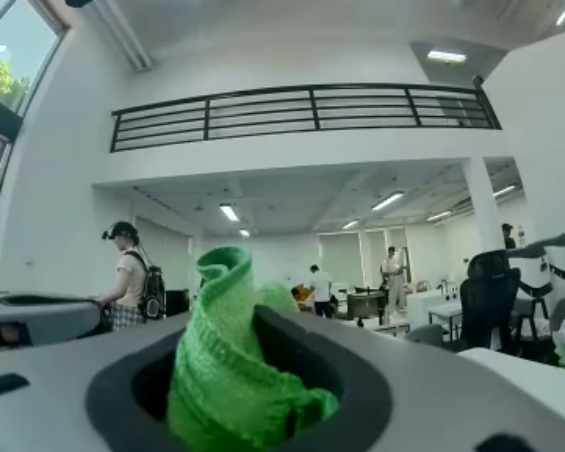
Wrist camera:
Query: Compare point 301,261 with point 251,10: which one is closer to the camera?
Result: Point 251,10
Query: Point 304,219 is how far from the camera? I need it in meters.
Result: 6.41 meters
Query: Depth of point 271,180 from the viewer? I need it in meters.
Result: 3.62 meters
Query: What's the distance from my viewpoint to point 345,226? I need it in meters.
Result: 6.22 meters
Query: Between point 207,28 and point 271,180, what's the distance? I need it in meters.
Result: 2.86 meters
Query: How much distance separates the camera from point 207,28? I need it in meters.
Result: 3.03 meters
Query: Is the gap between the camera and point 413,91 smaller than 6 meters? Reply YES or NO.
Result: YES
